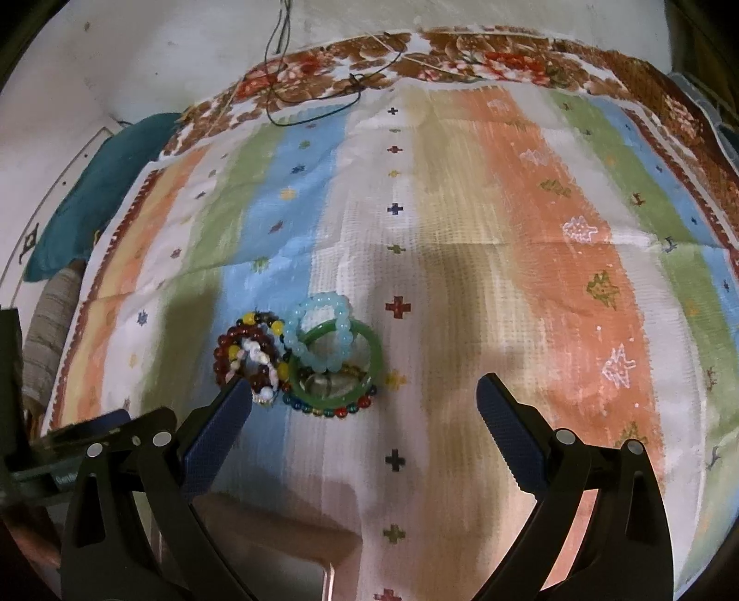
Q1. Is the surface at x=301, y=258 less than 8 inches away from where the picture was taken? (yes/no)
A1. no

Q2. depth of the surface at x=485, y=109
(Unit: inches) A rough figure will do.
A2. about 14 inches

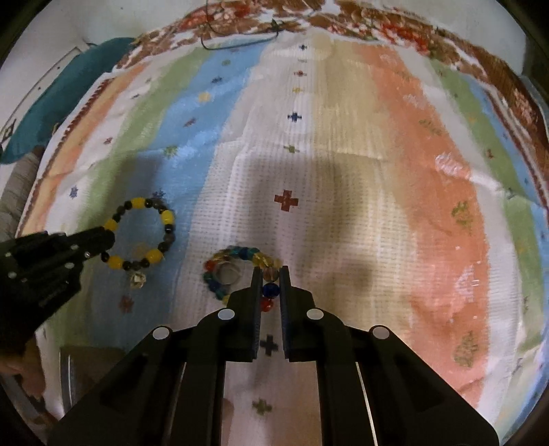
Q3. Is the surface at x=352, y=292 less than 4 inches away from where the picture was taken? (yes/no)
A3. no

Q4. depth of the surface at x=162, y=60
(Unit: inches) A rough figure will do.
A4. about 15 inches

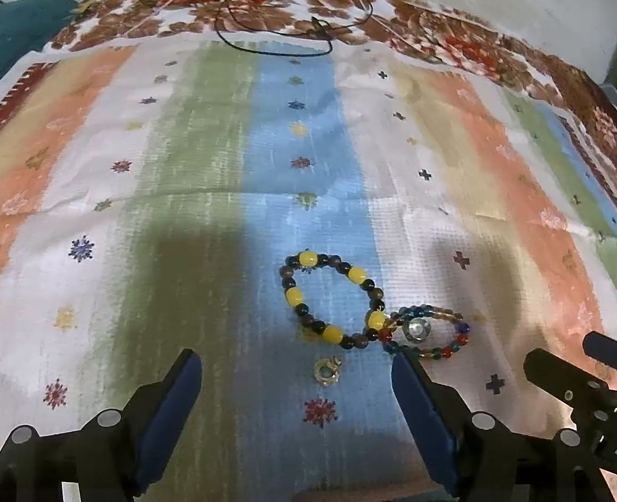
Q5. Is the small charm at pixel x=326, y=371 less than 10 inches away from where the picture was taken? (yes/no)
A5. yes

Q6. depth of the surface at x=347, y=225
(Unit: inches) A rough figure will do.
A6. about 11 inches

